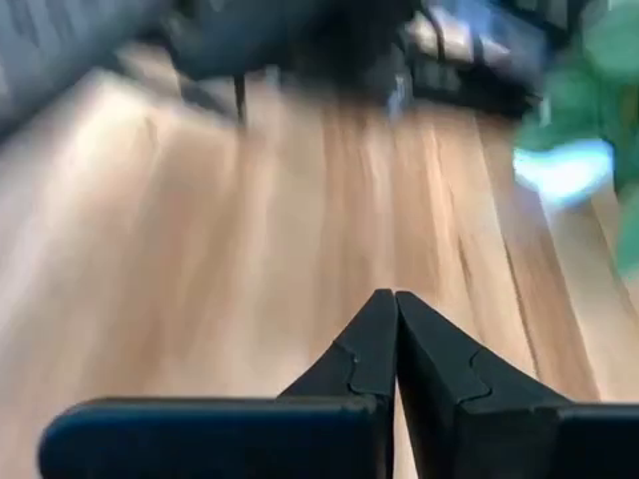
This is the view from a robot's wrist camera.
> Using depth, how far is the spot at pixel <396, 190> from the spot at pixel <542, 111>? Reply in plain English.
About 11.7 cm, straight-line.
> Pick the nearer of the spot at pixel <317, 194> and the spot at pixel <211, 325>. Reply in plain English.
The spot at pixel <211, 325> is closer to the camera.
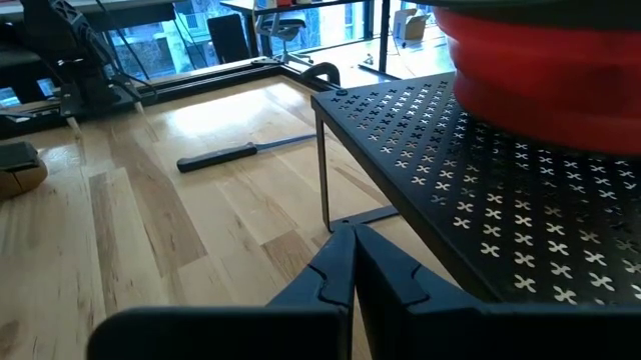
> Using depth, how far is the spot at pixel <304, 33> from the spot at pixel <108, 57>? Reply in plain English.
About 335.6 cm, straight-line.
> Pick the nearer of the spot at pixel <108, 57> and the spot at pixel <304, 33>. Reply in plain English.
The spot at pixel <108, 57> is closer to the camera.
